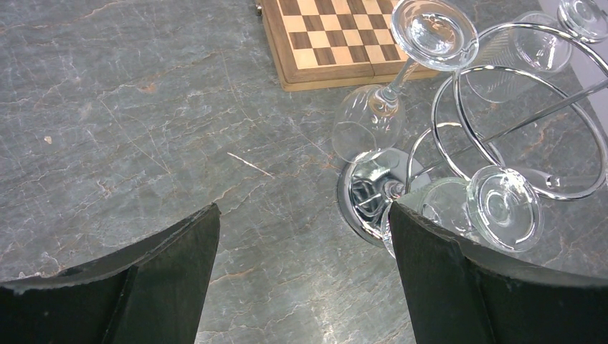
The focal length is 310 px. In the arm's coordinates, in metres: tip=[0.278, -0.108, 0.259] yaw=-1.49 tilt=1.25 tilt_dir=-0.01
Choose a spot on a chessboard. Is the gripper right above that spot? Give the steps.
Chessboard: at (334, 48)
Where the gripper would land: (254, 259)
Gap right in the picture ~ 0.100 m
Gap up in the picture ~ 0.311 m
Picture right, in the arm's axes = (cos(yaw), sin(yaw)) = (cos(-1.49), sin(-1.49)) = (0.081, -0.997)
Picture up, in the arm's axes = (-sin(yaw), cos(yaw)) = (0.997, 0.081)
Move = gap right * picture right + gap up * picture up = 0.100 * (0.081, -0.997) + 0.311 * (0.997, 0.081) = (0.318, -0.075) m
Goal = tip + move = (0.278, -0.108) + (0.318, -0.075) = (0.596, -0.183) m
Distance to move = sqrt(0.318**2 + (-0.075)**2) = 0.327 m
Lined up (within 0.02 m)? 0.327 >= 0.02, so no
